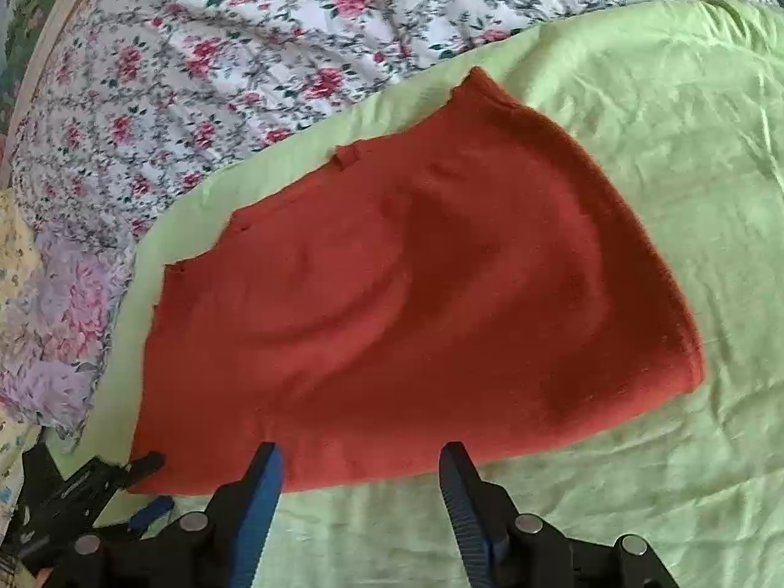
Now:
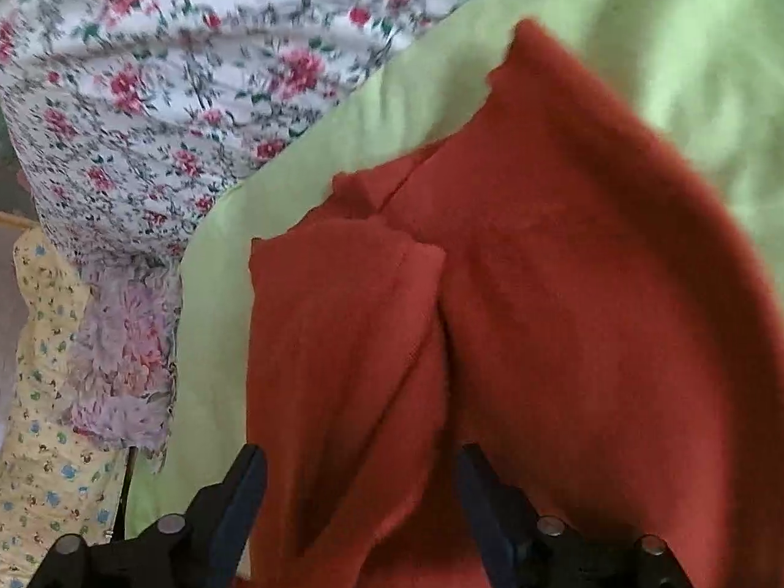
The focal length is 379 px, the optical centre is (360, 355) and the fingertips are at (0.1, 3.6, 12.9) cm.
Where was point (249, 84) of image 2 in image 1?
[288, 82]
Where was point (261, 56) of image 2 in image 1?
[307, 65]
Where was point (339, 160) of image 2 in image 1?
[337, 142]
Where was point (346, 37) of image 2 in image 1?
[367, 67]
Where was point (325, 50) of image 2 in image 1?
[349, 73]
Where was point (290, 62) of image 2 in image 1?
[323, 75]
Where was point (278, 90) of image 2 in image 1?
[305, 92]
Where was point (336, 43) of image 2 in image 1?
[358, 70]
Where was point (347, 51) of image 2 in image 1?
[362, 77]
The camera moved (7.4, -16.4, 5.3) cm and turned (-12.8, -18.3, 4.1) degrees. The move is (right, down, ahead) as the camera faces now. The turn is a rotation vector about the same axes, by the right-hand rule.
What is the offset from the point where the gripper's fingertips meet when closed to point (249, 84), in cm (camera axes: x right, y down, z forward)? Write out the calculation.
Match in image 1: (288, 82)
Lens distortion: too large to triangulate
Depth by eye ~ 21.1 cm
Right of the camera ~ -7.9 cm
Down from the camera ~ -19.3 cm
Offset = (right, down, depth) - fingertips = (-7.9, -19.3, 21.1) - (0.1, 3.6, 12.9) = (-8.0, -22.9, 8.2) cm
Is that point where the fingertips would close? no
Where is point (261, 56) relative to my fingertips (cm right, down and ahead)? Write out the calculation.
Match in image 1: (307, 65)
Lens distortion: too large to triangulate
Depth by eye ~ 18.3 cm
Right of the camera ~ -6.5 cm
Down from the camera ~ -19.5 cm
Offset = (right, down, depth) - fingertips = (-6.5, -19.5, 18.3) - (0.1, 3.6, 12.9) = (-6.6, -23.1, 5.4) cm
Is that point where the fingertips would close? no
